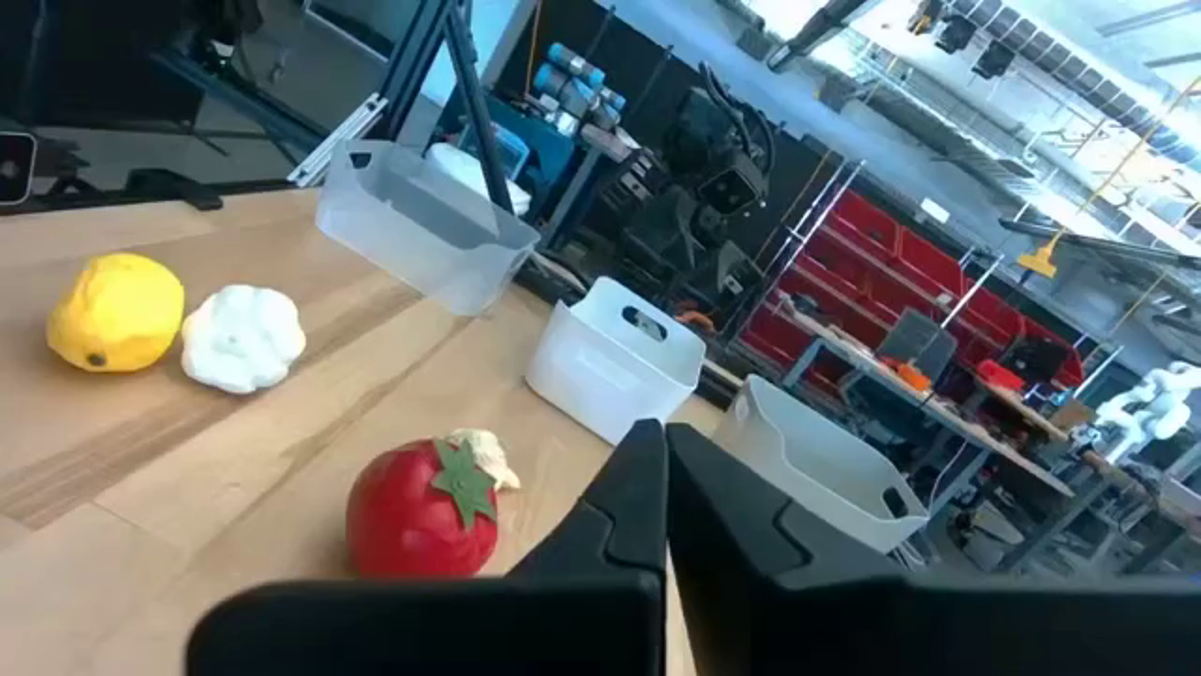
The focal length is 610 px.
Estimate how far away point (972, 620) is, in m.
0.036
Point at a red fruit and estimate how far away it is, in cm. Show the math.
Pixel: (423, 507)
Endpoints: (348, 507), (496, 507)
Size in pixels = 496 - 348 = 148 px
True size ≈ 6.4 cm
Distance = focal length · true size / size in pixels = 610 · 6.4 / 148 = 26.4 cm
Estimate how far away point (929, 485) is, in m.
3.871
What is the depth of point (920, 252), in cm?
390.0
